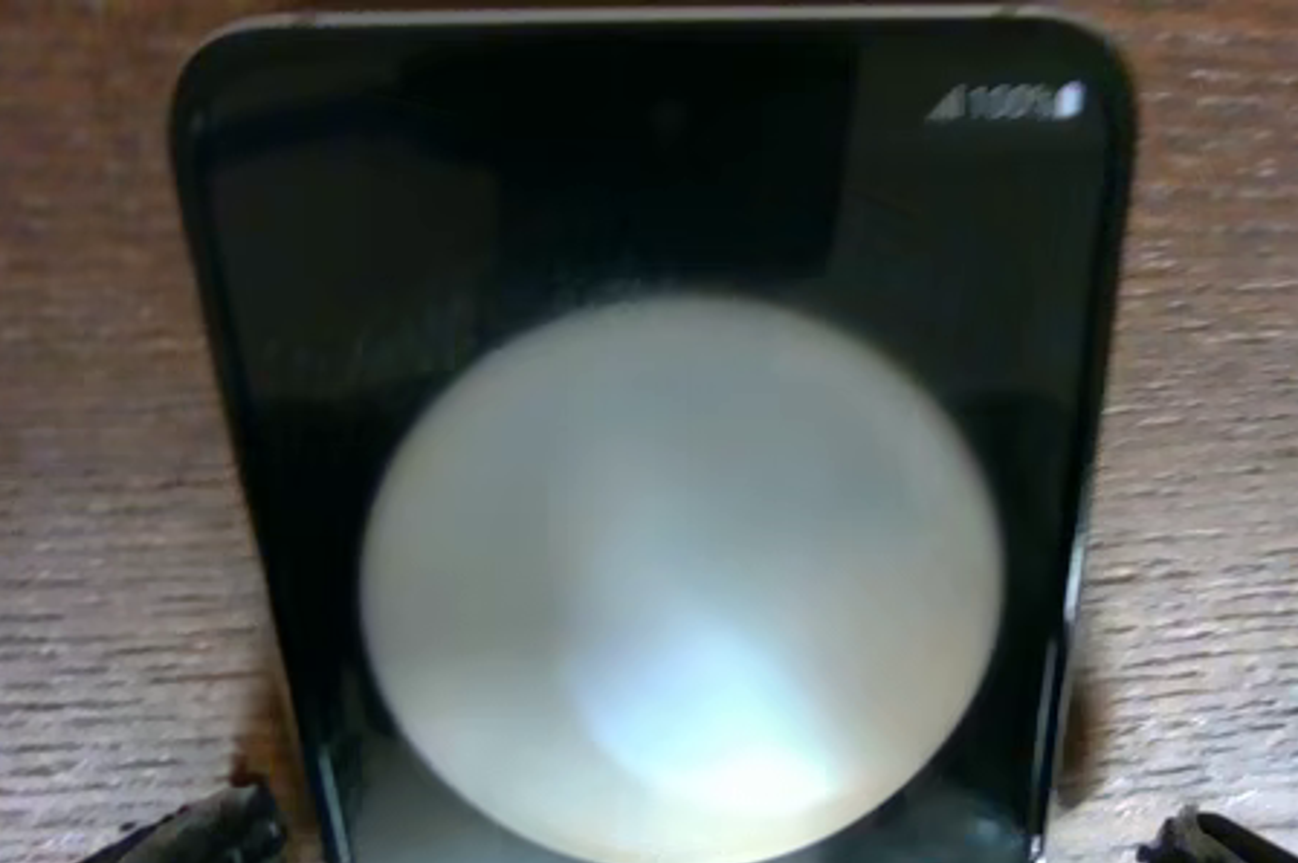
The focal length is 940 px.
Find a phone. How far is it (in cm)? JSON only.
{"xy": [473, 175], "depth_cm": 7.2}
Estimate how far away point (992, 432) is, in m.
0.083
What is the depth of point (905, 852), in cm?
9.9
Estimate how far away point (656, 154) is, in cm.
7.2
